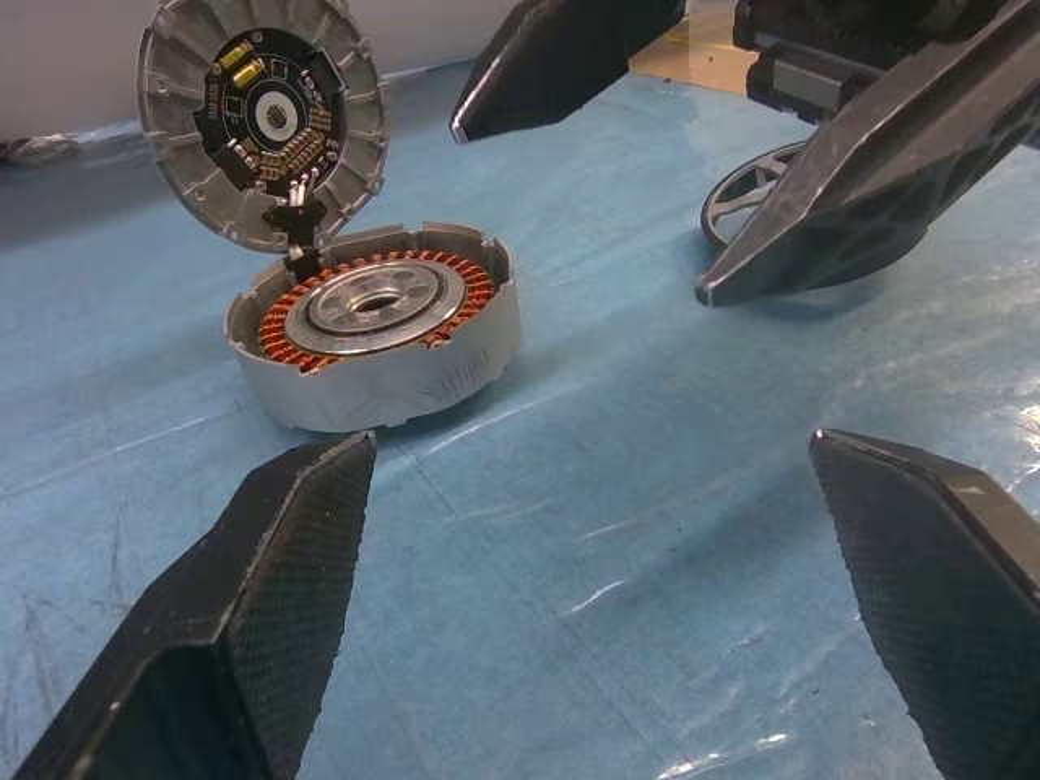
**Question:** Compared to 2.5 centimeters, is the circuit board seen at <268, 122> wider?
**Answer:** Yes.

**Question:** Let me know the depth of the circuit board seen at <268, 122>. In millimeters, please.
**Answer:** 218 millimeters.

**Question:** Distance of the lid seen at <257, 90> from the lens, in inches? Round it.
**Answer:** 8 inches.

